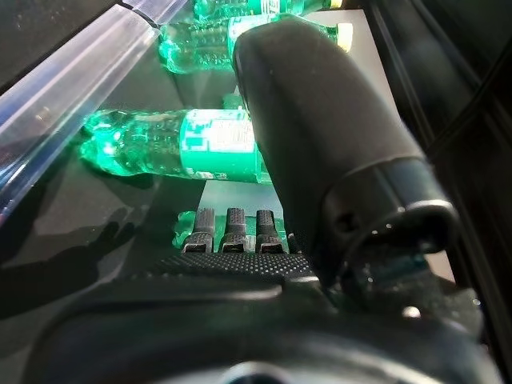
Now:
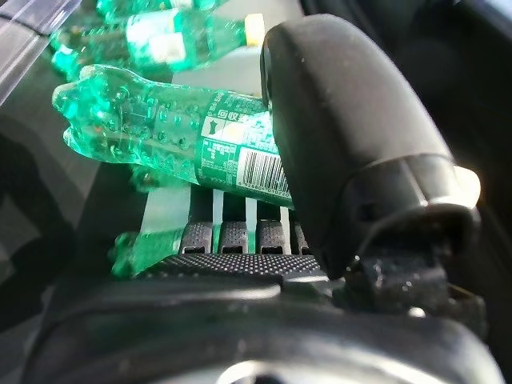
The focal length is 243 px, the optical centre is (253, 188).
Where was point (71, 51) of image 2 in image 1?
[174, 44]
